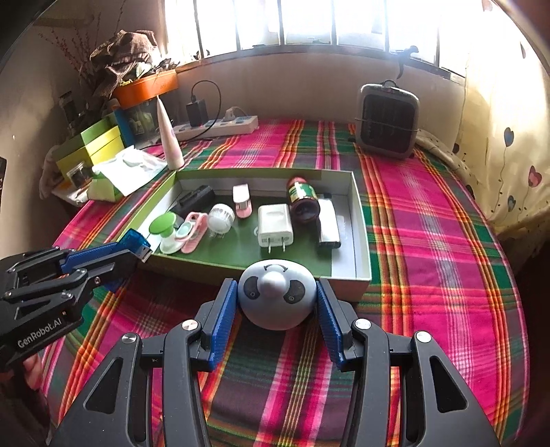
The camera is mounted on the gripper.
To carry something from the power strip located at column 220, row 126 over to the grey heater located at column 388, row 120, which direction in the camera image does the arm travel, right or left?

Right

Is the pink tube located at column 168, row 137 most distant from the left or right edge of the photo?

Right

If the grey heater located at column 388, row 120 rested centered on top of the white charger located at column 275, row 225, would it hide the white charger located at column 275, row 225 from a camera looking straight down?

Yes

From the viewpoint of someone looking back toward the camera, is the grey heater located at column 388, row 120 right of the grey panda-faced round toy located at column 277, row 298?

No

